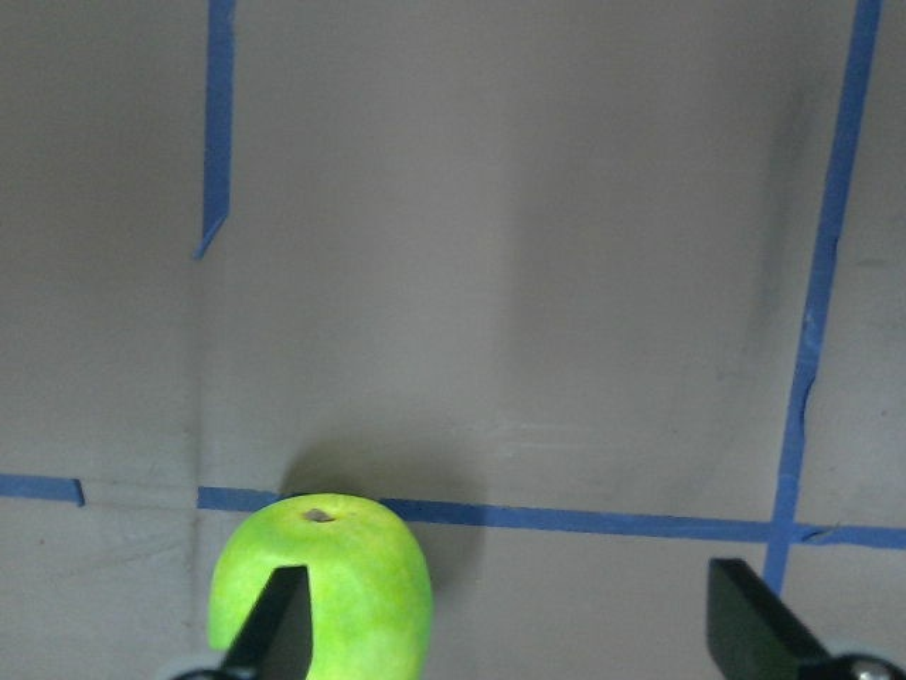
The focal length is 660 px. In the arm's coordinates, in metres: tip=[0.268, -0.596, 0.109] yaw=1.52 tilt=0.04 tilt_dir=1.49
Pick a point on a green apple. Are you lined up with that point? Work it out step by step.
Green apple: at (370, 584)
Going straight down, the gripper lands at: (475, 448)
Gap right in the picture: about -0.039 m
Gap up in the picture: about -0.031 m
Picture right, in the arm's axes = (cos(yaw), sin(yaw)) = (cos(1.52), sin(1.52)) = (0.051, 0.999)
Picture up, in the arm's axes = (-sin(yaw), cos(yaw)) = (-0.999, 0.051)
Move = gap right * picture right + gap up * picture up = -0.039 * (0.051, 0.999) + (-0.031) * (-0.999, 0.051) = (0.029, -0.041) m
Goal = tip + move = (0.268, -0.596) + (0.029, -0.041) = (0.297, -0.637) m
Length of the move = sqrt(0.029^2 + (-0.041)^2) = 0.050 m
Lined up (within 0.02 m)? 0.050 >= 0.02, so no
